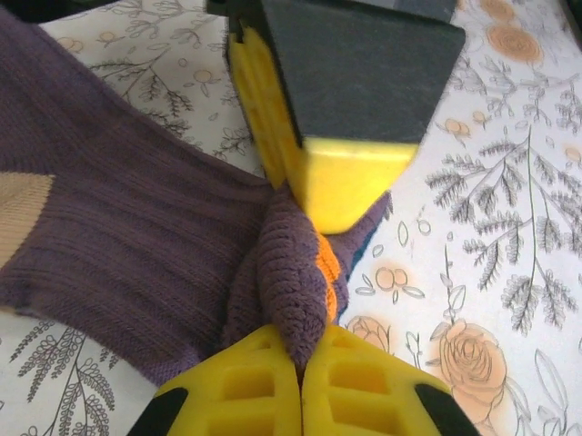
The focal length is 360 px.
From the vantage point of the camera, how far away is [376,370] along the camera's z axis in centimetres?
6.8

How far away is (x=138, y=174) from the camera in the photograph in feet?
0.444

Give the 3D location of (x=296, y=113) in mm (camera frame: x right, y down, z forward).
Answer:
(0, -25, 85)

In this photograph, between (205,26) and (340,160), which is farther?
(205,26)

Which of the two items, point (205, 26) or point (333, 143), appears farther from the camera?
point (205, 26)

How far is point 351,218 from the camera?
11.3 centimetres

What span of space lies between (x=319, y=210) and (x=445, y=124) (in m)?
0.118

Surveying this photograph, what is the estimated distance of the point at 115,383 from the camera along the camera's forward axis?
0.108m

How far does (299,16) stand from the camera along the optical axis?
0.263ft

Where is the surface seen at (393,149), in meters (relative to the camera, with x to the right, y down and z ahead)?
(0.027, -0.019, 0.095)

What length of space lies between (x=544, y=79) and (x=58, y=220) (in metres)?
0.275

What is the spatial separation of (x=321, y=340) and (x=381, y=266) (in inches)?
2.71

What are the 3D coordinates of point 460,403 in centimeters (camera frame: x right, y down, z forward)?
(5.7, 6.4, 12.0)

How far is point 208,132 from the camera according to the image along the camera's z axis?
16.0 centimetres

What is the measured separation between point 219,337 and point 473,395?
90 mm

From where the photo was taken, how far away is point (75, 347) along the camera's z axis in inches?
4.36

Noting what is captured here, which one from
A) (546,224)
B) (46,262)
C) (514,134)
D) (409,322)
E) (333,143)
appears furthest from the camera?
(514,134)

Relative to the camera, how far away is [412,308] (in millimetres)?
134

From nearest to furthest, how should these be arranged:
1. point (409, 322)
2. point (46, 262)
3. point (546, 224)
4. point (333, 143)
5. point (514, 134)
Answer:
point (333, 143), point (46, 262), point (409, 322), point (546, 224), point (514, 134)

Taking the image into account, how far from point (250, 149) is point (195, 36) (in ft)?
0.267

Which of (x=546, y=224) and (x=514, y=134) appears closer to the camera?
(x=546, y=224)

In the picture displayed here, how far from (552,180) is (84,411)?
0.223m

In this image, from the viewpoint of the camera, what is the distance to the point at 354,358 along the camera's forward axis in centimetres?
7.1
